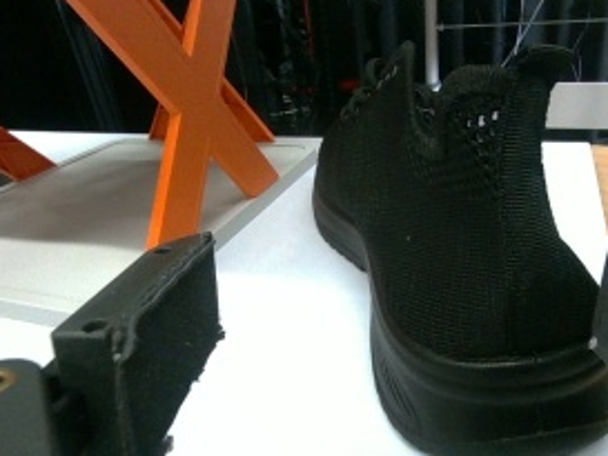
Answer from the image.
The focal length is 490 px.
**Question:** Does point (257, 399) lie farther from the camera than point (163, 296)? Yes or no?
**Answer:** yes

**Question:** Quick one: point (326, 239) or point (548, 54), which is farther out from the camera? Tell me briefly.
**Answer:** Point (326, 239), by depth.

**Question:** what depth is point (388, 12) at
Tell me briefly.
**Answer:** 167.3 centimeters or so.

**Question:** What distance separates point (415, 223) from the camera? Tell me briefly.
**Answer:** About 16.8 centimeters from the camera.

**Question:** Camera-to-point (497, 232) range? Tell me briefly.
**Answer:** About 13.0 centimeters from the camera.

**Question:** What's the straight distance from point (415, 223) over to point (497, 232)? Tell me briefly.
**Answer:** Estimated: 4.0 centimeters.

